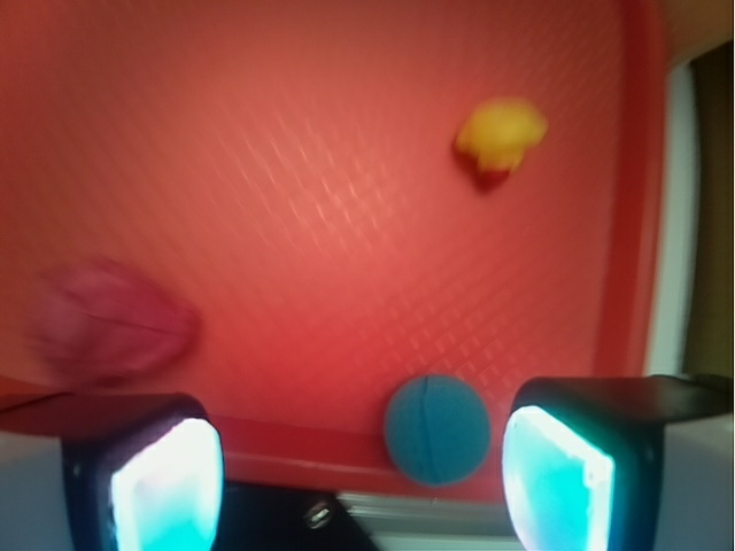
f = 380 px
Question: depth of pixel [300, 470]
Answer in m. Round it.
Answer: 0.15 metres.

Question: depth of pixel [371, 286]
Answer in m. Round it.
Answer: 0.17 metres.

Question: depth of pixel [262, 39]
Answer in m. Round it.
Answer: 0.17 metres.

Question: depth of pixel [365, 507]
Answer in m. Round it.
Answer: 0.16 metres.

Question: depth of pixel [447, 55]
Answer in m. Round it.
Answer: 0.18 metres.

Question: depth of pixel [455, 341]
Answer in m. Round it.
Answer: 0.18 metres.

Question: What's the camera's distance to pixel [507, 266]? Answer in m. Round it.
Answer: 0.18 metres.

Question: Estimate how far pixel [447, 55] lies from pixel [455, 341] in the physical scene. Answer in m. Round it.
Answer: 0.14 metres.

